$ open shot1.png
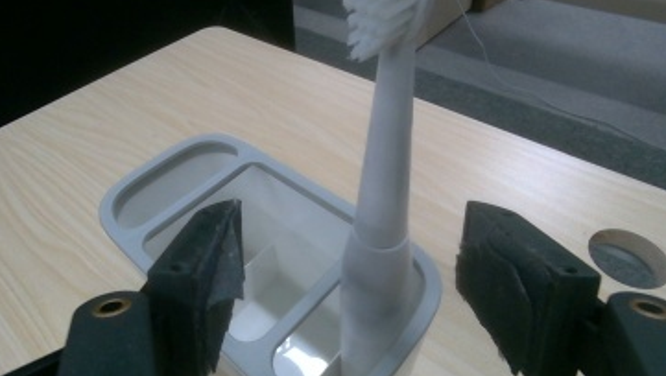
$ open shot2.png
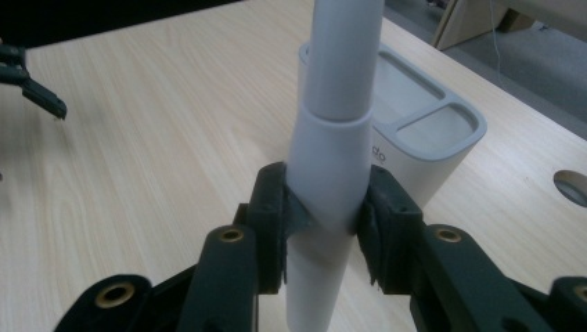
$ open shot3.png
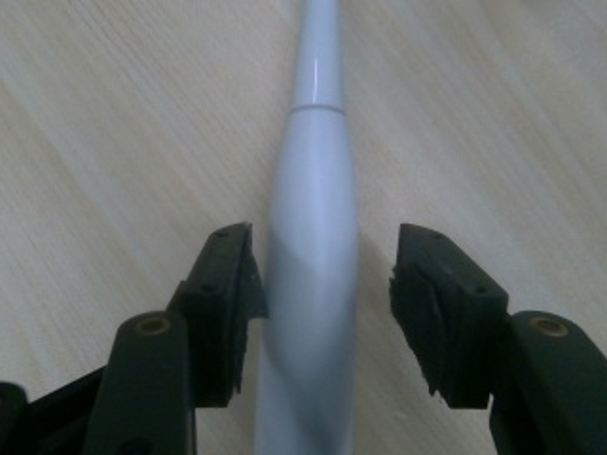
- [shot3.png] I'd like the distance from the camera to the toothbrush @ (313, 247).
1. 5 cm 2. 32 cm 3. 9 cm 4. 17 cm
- 3
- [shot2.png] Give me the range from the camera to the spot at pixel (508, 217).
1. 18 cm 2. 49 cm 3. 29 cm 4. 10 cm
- 3
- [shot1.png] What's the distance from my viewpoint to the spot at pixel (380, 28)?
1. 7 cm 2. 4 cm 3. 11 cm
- 1
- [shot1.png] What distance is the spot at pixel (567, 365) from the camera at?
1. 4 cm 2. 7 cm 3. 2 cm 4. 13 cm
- 2
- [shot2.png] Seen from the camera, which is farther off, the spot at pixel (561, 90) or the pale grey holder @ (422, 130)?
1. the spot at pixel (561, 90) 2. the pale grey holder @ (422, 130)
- 1
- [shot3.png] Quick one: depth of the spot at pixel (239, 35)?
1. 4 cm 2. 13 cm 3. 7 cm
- 2
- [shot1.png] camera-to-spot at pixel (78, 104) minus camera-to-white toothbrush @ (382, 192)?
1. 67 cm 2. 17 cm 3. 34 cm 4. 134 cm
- 3
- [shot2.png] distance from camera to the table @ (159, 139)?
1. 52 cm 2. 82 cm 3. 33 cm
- 3
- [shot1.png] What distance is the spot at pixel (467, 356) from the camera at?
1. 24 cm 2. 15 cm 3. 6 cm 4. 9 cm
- 1
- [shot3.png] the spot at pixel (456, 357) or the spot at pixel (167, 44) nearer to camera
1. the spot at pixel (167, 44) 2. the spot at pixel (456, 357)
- 2
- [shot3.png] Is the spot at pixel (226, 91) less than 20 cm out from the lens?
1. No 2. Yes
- 2
